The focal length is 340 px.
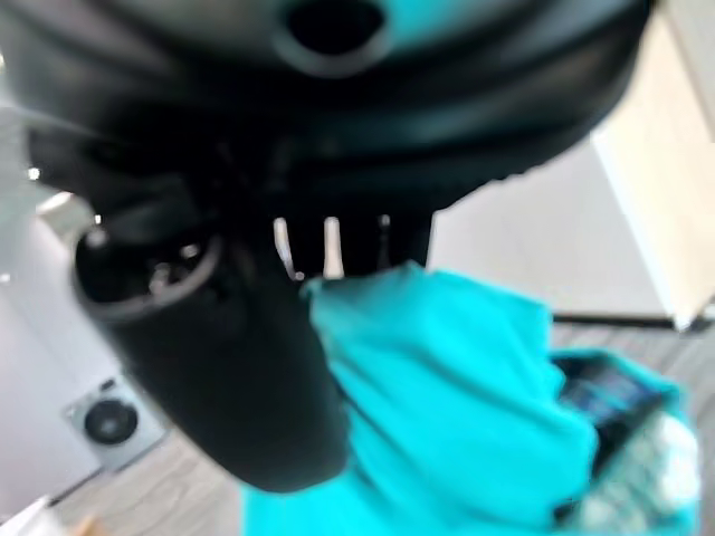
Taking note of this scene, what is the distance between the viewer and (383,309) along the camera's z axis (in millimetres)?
104

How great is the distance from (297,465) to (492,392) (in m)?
0.059

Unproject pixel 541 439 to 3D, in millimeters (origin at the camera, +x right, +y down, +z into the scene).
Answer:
(58, 50, 105)

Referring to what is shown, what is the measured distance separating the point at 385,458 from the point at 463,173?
3.39 inches

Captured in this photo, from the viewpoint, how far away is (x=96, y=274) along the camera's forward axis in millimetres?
60

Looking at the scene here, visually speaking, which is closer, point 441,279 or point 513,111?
point 513,111

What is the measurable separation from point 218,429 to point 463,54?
0.267 ft

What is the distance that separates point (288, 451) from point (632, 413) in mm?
128

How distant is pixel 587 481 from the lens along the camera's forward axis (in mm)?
112

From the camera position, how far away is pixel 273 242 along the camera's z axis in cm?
6.6

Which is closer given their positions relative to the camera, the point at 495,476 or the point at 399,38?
the point at 399,38

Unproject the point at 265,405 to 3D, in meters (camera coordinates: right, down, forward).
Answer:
(-0.020, 0.027, 0.073)

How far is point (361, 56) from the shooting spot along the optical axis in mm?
45

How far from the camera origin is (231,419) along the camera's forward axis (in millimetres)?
72

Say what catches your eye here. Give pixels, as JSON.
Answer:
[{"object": "teal cloth", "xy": [447, 390]}]

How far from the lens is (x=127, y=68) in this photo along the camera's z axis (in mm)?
47

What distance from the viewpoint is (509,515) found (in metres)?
0.109
